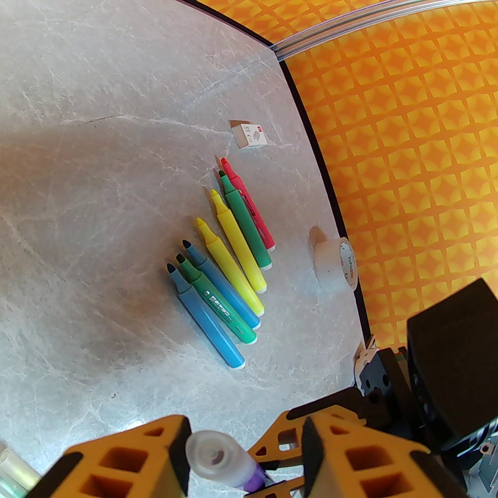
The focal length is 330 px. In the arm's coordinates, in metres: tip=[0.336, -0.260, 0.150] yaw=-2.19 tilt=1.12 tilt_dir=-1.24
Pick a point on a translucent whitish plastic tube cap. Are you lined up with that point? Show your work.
Translucent whitish plastic tube cap: at (216, 457)
Where the gripper would land, going straight down: (54, 382)
Offset right in the picture ≈ -0.001 m
Offset up in the picture ≈ -0.014 m
Picture right, in the arm's axes = (cos(yaw), sin(yaw)) = (cos(-2.19), sin(-2.19)) = (-0.580, -0.814)
Picture up, in the arm's axes = (-sin(yaw), cos(yaw)) = (0.814, -0.580)
Move = offset right * picture right + offset up * picture up = -0.001 * (-0.580, -0.814) + (-0.014) * (0.814, -0.580) = (-0.011, 0.009) m
New position = tip + move = (0.336, -0.260) + (-0.011, 0.009) = (0.325, -0.251) m
Length of the move = sqrt((-0.011)^2 + 0.009^2) = 0.014 m
Lined up (within 0.02 m)? 0.014 < 0.02, so yes
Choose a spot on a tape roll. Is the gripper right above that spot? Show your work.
Tape roll: at (335, 260)
Where the gripper would land, going straight down: (54, 382)
Offset right in the picture ≈ 0.381 m
Offset up in the picture ≈ 0.178 m
Picture right, in the arm's axes = (cos(yaw), sin(yaw)) = (cos(-2.19), sin(-2.19)) = (-0.580, -0.814)
Picture up, in the arm's axes = (-sin(yaw), cos(yaw)) = (0.814, -0.580)
Move = offset right * picture right + offset up * picture up = 0.381 * (-0.580, -0.814) + 0.178 * (0.814, -0.580) = (-0.076, -0.413) m
New position = tip + move = (0.336, -0.260) + (-0.076, -0.413) = (0.260, -0.673) m
Length of the move = sqrt((-0.076)^2 + (-0.413)^2) = 0.420 m
Lined up (within 0.02 m)? 0.420 >= 0.02, so no
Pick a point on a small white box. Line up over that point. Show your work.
Small white box: at (248, 135)
Where the gripper would land, going straight down: (54, 382)
Offset right in the picture ≈ 0.186 m
Offset up in the picture ≈ 0.297 m
Picture right, in the arm's axes = (cos(yaw), sin(yaw)) = (cos(-2.19), sin(-2.19)) = (-0.580, -0.814)
Picture up, in the arm's axes = (-sin(yaw), cos(yaw)) = (0.814, -0.580)
Move = offset right * picture right + offset up * picture up = 0.186 * (-0.580, -0.814) + 0.297 * (0.814, -0.580) = (0.134, -0.324) m
New position = tip + move = (0.336, -0.260) + (0.134, -0.324) = (0.470, -0.584) m
Length of the move = sqrt(0.134^2 + (-0.324)^2) = 0.351 m
Lined up to begin with (within 0.02 m)? 0.351 >= 0.02, so no
